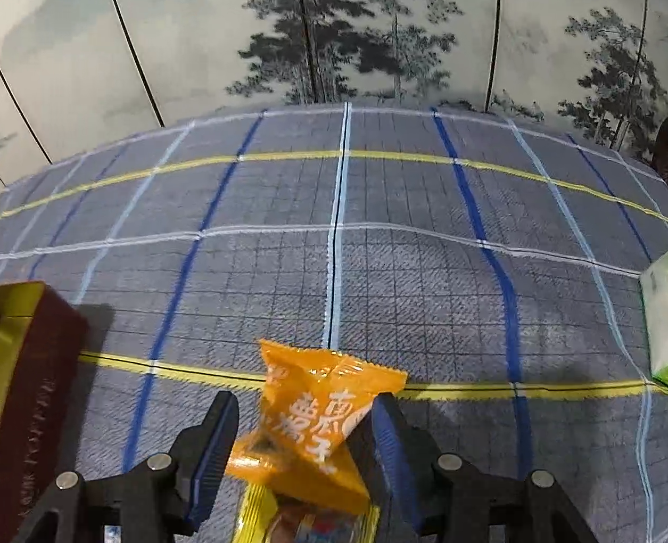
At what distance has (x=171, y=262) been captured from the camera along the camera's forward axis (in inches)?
8.57

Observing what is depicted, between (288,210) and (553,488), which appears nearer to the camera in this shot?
(553,488)

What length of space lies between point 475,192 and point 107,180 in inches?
15.70

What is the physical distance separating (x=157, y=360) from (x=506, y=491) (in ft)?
0.602

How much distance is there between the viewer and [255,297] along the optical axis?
19.3 centimetres

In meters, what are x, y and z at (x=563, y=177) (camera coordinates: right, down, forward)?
(0.243, -0.107, 0.274)

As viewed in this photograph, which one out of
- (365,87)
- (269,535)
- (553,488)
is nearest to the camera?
(553,488)

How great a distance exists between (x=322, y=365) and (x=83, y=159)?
20.39 inches

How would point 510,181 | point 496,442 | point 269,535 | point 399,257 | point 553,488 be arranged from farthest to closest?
1. point 510,181
2. point 399,257
3. point 496,442
4. point 269,535
5. point 553,488

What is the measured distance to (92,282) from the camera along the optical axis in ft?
0.701

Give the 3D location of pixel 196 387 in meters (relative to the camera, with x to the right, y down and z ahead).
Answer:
(-0.074, 0.061, 0.157)

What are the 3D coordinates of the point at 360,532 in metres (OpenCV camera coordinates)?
(0.014, 0.107, 0.104)

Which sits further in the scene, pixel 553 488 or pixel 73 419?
pixel 73 419

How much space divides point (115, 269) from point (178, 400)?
13.4 centimetres

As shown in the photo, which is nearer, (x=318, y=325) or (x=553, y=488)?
(x=553, y=488)

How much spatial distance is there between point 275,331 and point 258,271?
4.6 centimetres

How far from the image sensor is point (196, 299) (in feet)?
0.637

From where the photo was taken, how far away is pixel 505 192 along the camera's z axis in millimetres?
251

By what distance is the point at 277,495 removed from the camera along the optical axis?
10.9cm

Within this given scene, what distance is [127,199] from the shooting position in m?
0.282

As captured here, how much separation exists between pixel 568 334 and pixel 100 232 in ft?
1.246

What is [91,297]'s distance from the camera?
0.203 meters

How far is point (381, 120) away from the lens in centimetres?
33.6
